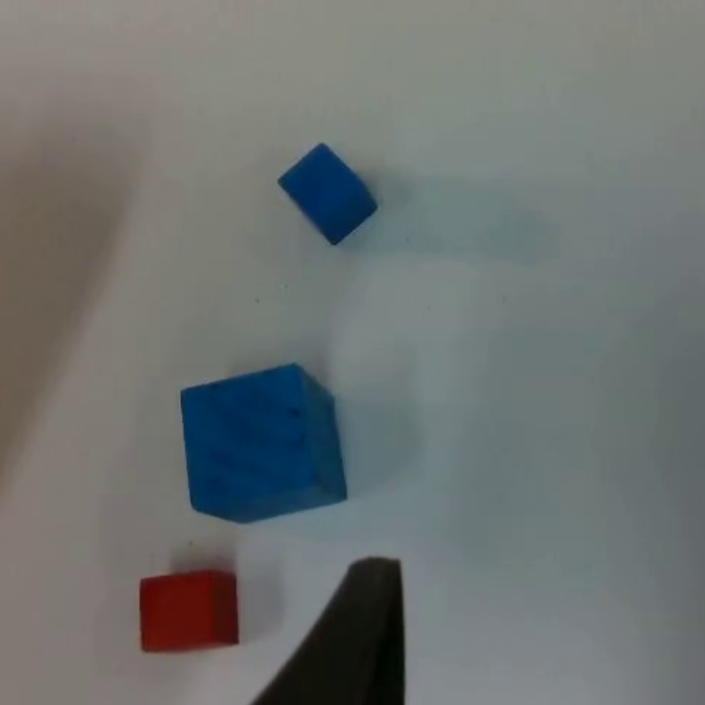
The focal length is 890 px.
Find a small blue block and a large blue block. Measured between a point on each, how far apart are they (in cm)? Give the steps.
Small blue block: at (328, 194), depth ≈ 39.8 cm
Large blue block: at (259, 442), depth ≈ 34.6 cm
Offset in the image plane ≈ 10.8 cm
Depth offset = 39.8 - 34.6 = 5.2 cm
Straight-line distance = √(offset in the image plane² + depth offset²) = √(10.8² + 5.2²) = 12.0 cm
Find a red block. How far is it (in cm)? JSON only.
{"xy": [188, 611], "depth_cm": 35.2}
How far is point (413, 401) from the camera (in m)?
0.393
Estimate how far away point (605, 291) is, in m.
0.394
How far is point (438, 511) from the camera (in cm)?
37.7
